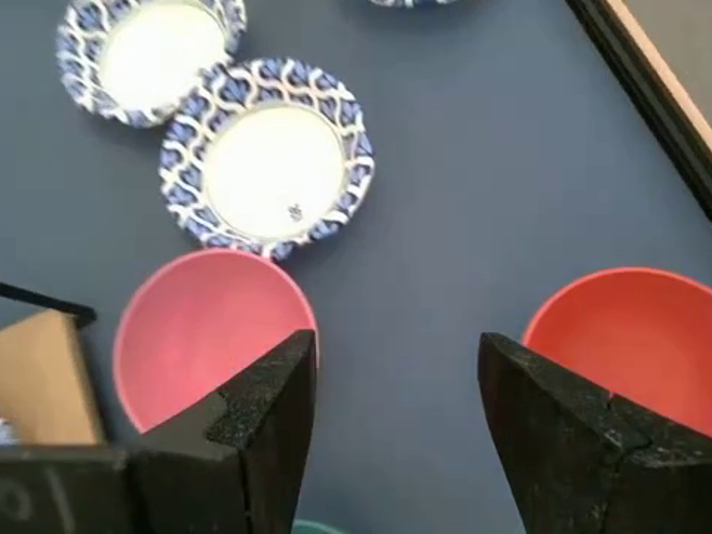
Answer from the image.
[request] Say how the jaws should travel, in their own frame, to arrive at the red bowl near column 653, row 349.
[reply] right 206mm / down 118mm / forward 204mm
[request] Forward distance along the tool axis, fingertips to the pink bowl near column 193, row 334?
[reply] 251mm
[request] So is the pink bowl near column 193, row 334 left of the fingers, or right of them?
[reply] left
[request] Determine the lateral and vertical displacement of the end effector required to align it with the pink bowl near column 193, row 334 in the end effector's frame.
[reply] left 143mm / down 131mm
